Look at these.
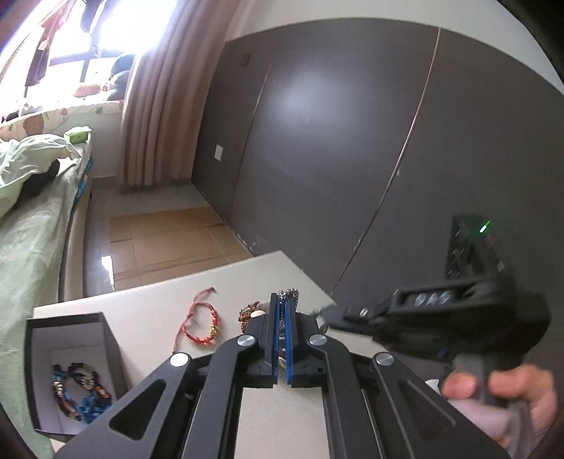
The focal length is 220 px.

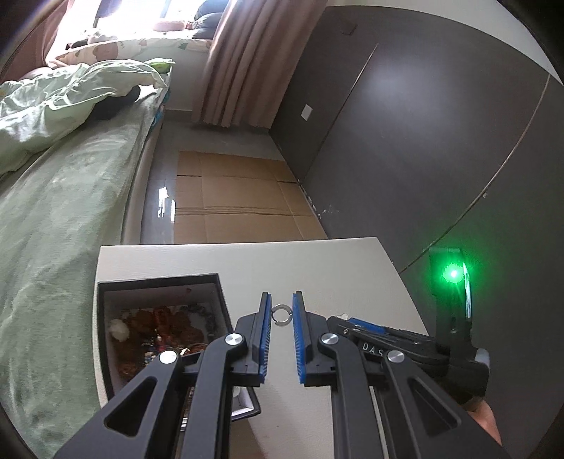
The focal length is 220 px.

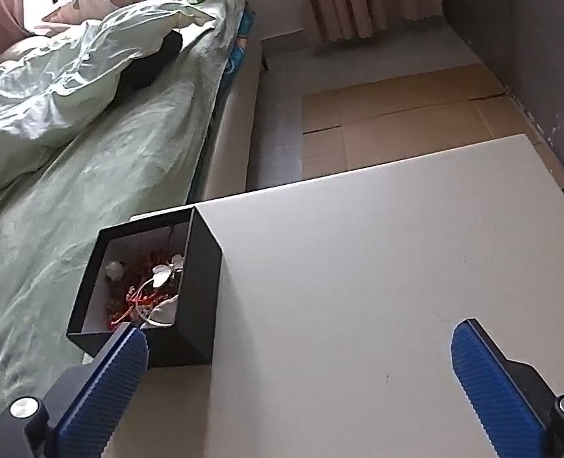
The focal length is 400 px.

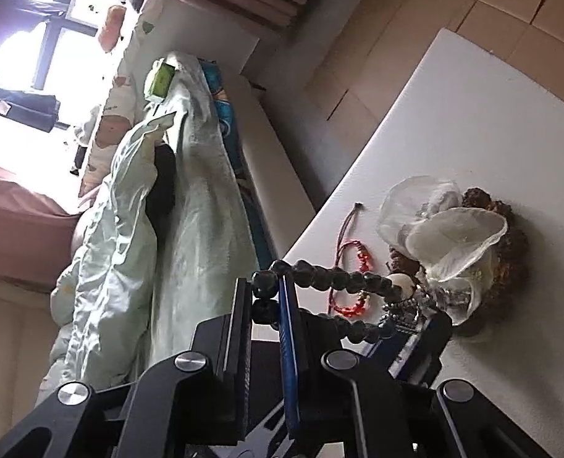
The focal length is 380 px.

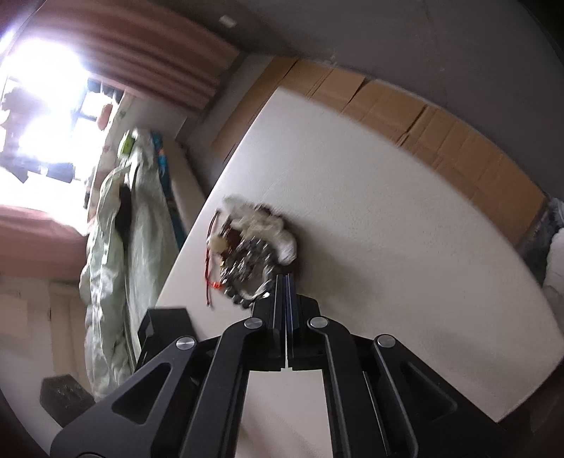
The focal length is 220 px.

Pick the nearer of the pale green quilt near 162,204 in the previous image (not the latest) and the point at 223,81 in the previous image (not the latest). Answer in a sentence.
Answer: The pale green quilt near 162,204 in the previous image (not the latest) and the point at 223,81 in the previous image (not the latest) differ in depth, and the closer of them is the pale green quilt near 162,204 in the previous image (not the latest).
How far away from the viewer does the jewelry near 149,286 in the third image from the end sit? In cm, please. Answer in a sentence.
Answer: The camera sees the jewelry near 149,286 in the third image from the end at a depth of 31.3 centimetres.
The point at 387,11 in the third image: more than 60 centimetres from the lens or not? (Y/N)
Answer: Y
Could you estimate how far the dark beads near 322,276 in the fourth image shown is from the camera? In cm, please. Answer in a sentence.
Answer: From where the picture was taken, the dark beads near 322,276 in the fourth image shown is about 14.2 centimetres away.
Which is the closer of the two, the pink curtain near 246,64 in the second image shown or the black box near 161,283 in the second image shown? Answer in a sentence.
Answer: Between the pink curtain near 246,64 in the second image shown and the black box near 161,283 in the second image shown, the one that comes first in depth is the black box.
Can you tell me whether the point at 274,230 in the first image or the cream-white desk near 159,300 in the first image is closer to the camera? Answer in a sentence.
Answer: Of the point at 274,230 in the first image and the cream-white desk near 159,300 in the first image, the one in front from the camera's view is the cream-white desk near 159,300 in the first image.
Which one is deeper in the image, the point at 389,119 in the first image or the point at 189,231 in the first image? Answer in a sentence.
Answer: Seen from the camera, of the point at 189,231 in the first image and the point at 389,119 in the first image the further one is the point at 189,231 in the first image.
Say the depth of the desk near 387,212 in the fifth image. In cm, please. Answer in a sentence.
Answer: Measured from the camera, the desk near 387,212 in the fifth image is 12.7 centimetres away.
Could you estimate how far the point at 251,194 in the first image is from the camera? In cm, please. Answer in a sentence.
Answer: By my estimate, the point at 251,194 in the first image is 104.1 centimetres from the camera.
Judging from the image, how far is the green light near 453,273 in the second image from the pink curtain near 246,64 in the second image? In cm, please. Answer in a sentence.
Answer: The real-world distance between the green light near 453,273 in the second image and the pink curtain near 246,64 in the second image is approximately 146.0 centimetres.
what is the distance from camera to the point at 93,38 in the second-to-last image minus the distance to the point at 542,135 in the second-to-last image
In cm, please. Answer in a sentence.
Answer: Measured from the camera, the point at 93,38 in the second-to-last image sits behind the point at 542,135 in the second-to-last image by 193.8 centimetres.
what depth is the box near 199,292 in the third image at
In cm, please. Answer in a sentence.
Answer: The box near 199,292 in the third image appears at a camera distance of 30.5 centimetres.
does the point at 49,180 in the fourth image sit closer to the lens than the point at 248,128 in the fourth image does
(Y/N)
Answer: N
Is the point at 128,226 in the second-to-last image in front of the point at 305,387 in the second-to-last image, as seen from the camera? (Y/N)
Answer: N
